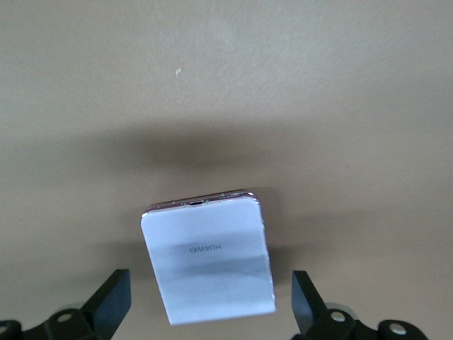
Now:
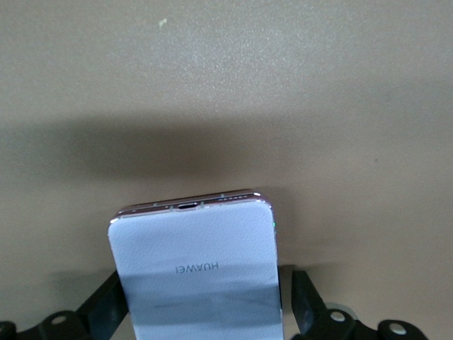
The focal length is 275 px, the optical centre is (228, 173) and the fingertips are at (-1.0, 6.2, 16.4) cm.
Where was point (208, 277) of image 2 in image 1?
[214, 256]
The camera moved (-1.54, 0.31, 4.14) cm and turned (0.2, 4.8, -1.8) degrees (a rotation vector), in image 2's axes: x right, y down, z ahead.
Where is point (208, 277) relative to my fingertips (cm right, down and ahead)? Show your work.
Same point in image 1: (214, 256)
Lens distortion: small
Without the rotation = (214, 256) rotated by (-0.2, -4.8, 1.8) degrees = (188, 257)
Shift in x = 188 - 208 = -20 px
Pixels from centre = 188 - 228 = -40 px
Depth = (focal length * move right - pixels from centre * move ahead) / shift = (275 * (-1.54) - (-40) * 4.14) / (-20) = (-423.5 - (-165.6)) / (-20) = -257.9 / (-20) = 12.9 cm
Right of the camera = (x - centre x) * depth / focal length = (208 - 228) * 12.9 / 275 = -0.9 cm
Down from the camera = (y - centre y) * depth / focal length = (277 - 173) * 12.9 / 275 = 4.9 cm
From the fingertips = (right, down, depth) - fingertips = (-0.9, 4.9, 12.9) - (-1.0, 6.2, 16.4) = (0.1, -1.3, -3.5) cm
Between the fingers? maybe
